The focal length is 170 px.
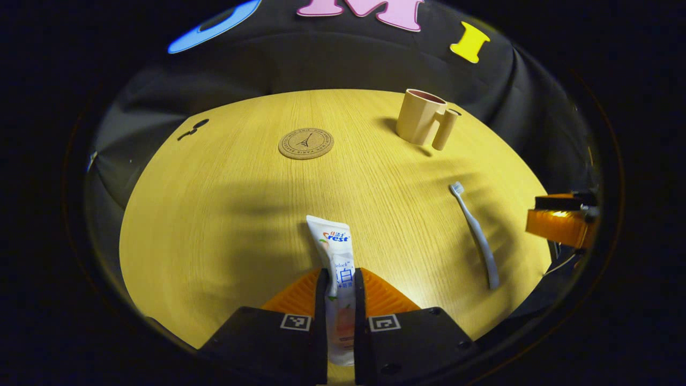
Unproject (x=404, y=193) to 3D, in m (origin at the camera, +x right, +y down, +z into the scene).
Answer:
(0.082, -0.005, 0.213)

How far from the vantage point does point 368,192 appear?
0.693 feet

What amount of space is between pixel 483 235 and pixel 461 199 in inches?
2.64

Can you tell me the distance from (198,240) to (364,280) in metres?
0.199

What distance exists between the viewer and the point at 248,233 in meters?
0.167

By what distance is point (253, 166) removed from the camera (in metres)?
0.229

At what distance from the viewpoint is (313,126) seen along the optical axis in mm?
299

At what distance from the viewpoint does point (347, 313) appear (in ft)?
0.289

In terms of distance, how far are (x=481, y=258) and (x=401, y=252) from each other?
4.78 inches

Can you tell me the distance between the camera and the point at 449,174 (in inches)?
9.43

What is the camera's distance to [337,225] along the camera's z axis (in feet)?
0.504

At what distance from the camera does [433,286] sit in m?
0.139

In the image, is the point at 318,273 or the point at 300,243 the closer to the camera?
the point at 318,273

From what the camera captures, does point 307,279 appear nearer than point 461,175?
Yes

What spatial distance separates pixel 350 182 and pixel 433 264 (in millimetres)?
152

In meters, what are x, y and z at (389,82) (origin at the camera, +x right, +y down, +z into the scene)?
(0.158, -0.434, 0.435)

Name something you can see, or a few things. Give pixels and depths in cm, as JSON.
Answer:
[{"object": "coaster", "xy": [306, 143], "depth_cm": 25.8}, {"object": "counter", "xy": [225, 214], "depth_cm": 17.8}, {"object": "toothbrush", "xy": [484, 247], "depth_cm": 15.4}, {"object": "toothpaste", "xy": [336, 268], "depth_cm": 12.2}, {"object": "cup", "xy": [418, 116], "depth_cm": 23.6}]

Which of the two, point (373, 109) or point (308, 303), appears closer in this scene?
point (308, 303)
